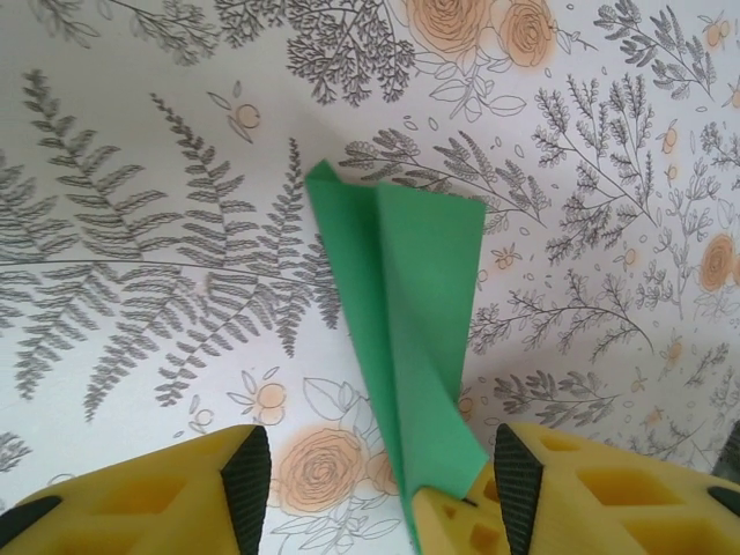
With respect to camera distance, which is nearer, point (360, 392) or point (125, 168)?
point (125, 168)

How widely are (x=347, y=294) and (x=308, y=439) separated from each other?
0.205 ft

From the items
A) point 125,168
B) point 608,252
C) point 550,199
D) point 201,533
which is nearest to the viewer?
point 201,533

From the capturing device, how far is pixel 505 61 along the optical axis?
18.8cm

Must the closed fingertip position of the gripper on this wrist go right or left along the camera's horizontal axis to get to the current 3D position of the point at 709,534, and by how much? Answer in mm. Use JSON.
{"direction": "right", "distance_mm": 40}

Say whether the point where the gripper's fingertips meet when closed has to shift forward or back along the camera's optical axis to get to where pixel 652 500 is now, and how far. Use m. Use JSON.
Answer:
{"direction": "back", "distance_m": 0.029}

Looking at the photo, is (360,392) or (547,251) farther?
(547,251)

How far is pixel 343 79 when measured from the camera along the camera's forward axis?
0.157 m

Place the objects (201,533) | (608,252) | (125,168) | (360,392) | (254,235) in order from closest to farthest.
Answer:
(201,533), (125,168), (254,235), (360,392), (608,252)

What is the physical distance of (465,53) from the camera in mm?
178

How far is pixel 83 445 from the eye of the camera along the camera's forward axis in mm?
143

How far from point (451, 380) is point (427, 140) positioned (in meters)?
0.106

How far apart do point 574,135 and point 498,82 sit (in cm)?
5.3

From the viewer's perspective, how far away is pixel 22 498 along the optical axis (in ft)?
0.455

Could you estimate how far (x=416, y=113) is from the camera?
0.569ft

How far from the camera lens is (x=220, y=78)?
0.457ft

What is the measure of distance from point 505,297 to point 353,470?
106 mm

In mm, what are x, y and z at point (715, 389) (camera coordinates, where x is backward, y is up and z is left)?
(-339, -84, -260)

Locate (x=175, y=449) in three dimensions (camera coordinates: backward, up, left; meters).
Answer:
(-0.078, -0.030, 0.035)

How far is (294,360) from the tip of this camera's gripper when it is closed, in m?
0.084

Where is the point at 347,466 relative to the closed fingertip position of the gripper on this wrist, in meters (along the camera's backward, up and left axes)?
(-0.100, -0.047, 0.013)

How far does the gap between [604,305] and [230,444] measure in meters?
0.234

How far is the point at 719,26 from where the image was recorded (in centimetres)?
24.8

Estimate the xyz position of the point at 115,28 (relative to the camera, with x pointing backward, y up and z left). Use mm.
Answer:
(-124, 70, 72)

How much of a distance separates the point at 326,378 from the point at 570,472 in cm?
12.3

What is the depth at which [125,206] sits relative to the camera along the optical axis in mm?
135
